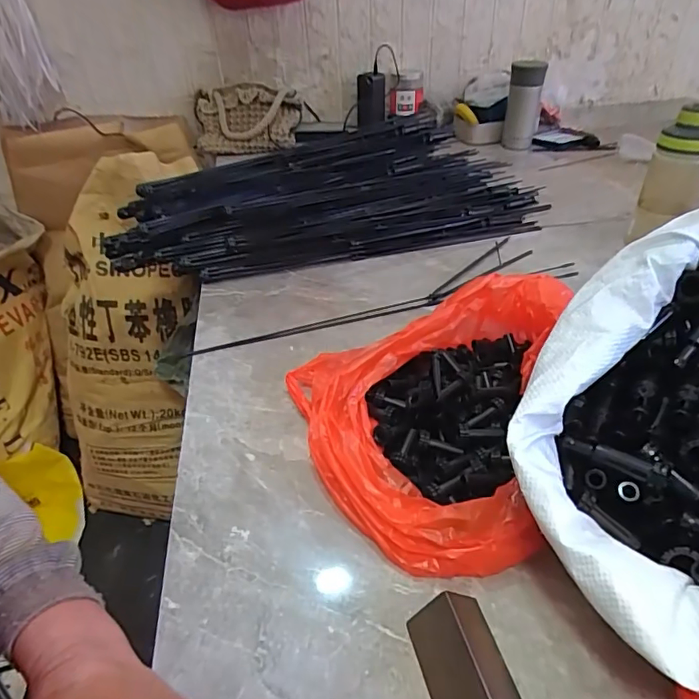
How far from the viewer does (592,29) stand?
1.361m

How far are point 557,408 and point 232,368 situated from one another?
346mm

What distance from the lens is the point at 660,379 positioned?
0.376 meters

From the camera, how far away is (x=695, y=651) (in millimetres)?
250

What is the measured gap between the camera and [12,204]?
1.455 metres

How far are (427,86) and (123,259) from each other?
988mm

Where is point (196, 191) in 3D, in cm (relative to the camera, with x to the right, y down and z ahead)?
(-23.6, -24.3, 78.2)

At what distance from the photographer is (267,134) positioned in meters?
1.267

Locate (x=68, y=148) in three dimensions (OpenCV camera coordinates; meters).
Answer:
(-0.757, -0.542, 1.370)

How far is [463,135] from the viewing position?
4.191 ft

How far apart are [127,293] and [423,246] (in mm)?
628

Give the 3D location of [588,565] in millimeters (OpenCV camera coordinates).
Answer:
(133, 121, 284)

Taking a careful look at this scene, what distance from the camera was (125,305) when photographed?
105.4 centimetres

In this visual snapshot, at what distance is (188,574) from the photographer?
36.3 cm

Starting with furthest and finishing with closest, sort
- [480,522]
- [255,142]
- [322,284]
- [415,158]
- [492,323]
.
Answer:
[255,142]
[415,158]
[322,284]
[492,323]
[480,522]

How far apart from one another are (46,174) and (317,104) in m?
0.774

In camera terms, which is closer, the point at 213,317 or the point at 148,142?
the point at 213,317

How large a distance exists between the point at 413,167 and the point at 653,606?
809 millimetres

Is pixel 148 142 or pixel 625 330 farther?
pixel 148 142

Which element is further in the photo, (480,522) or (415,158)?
(415,158)

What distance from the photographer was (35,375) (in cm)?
141.4

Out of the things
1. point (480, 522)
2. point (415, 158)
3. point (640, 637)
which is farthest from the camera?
point (415, 158)

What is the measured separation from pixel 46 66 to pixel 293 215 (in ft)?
3.327
